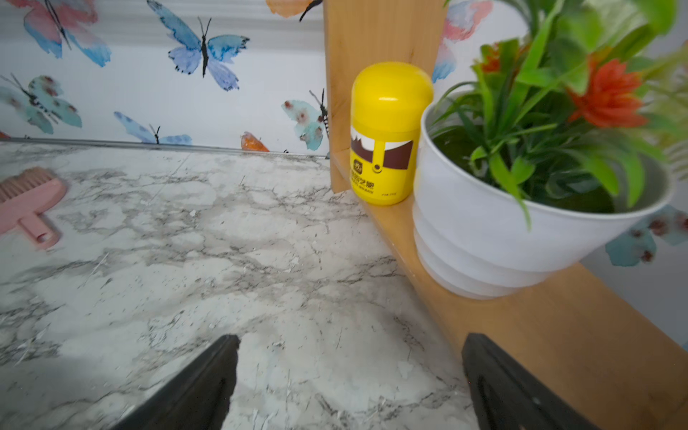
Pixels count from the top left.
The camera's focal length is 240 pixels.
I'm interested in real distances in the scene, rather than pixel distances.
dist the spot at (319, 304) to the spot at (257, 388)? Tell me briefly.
I get 0.089 meters.
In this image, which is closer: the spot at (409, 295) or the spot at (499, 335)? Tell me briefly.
The spot at (499, 335) sits closer.
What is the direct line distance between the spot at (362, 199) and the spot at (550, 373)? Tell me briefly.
About 0.194 meters, straight-line.
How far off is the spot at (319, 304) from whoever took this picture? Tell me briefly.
0.267 meters, roughly.
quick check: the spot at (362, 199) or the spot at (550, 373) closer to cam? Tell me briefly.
The spot at (550, 373) is closest.
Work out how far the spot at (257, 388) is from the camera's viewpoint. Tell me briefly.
It's roughly 0.215 meters from the lens.
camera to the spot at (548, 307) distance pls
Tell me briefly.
Roughly 0.196 meters.
